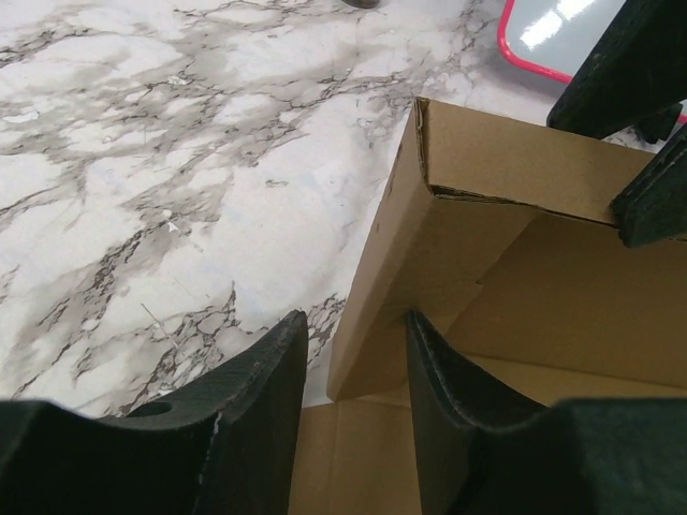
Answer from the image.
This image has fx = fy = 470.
Looking at this photo, what's the depth of the box at 584,302 (metres)? Answer in JSON.

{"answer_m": 0.143}

in the picture how much farther away the spot at 435,82 is than the spot at 631,47
Answer in metres. Answer in JSON.

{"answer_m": 0.256}

What distance is the spot at 400,348 from the camera at (metres)? Answer in JSON.

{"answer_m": 0.161}

Looking at this photo, what's the depth of the spot at 165,421 (metres)? Answer in JSON.

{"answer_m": 0.066}

Checking: how far is the spot at 13,172 from my camera right now (metres)? Answer in JSON.

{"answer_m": 0.239}

How far does the spot at 524,26 lie from the point of view of this shot (metres)? Answer in JSON.

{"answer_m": 0.359}

Estimate the distance between the camera and the spot at 185,33. Answer in metres. Answer in JSON.

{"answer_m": 0.333}

How far would I have to move to get from the spot at 524,26 to the box at 584,302 in a straight line (metres)? Answer in JSON.

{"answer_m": 0.300}

